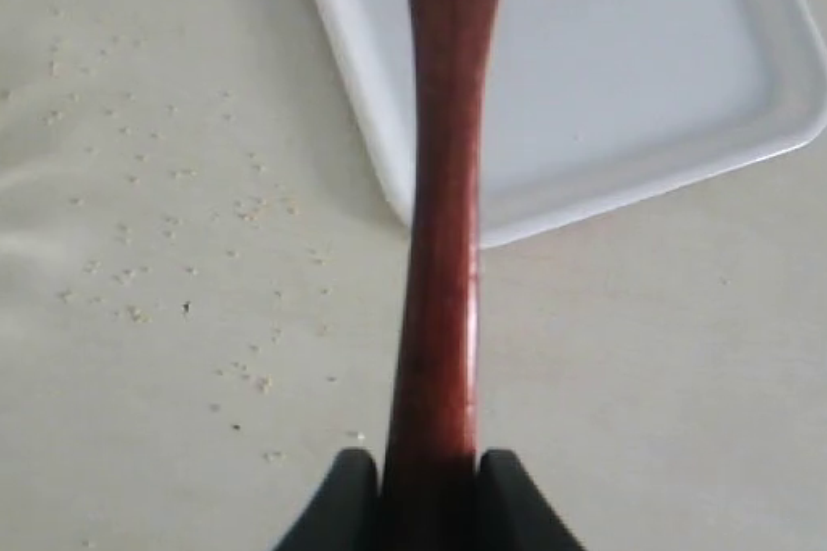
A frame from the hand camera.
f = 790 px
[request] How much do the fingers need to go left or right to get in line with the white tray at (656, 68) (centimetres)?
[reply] right: 9.5 centimeters
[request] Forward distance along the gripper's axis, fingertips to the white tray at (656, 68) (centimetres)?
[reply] 23.3 centimeters
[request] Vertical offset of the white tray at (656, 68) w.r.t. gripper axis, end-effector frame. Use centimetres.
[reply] up: 4.5 centimeters
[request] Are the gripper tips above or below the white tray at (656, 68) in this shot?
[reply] below
